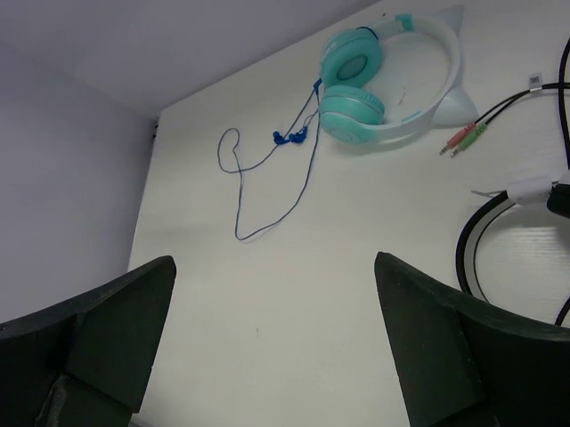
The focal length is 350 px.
> how much further does the gripper need to advance to be level with the headphones seen at (351,111)
I need it in centimetres. No need to be exact. Just the number.
29
> Is the headphones seen at (351,111) leftward or rightward of the gripper?
right
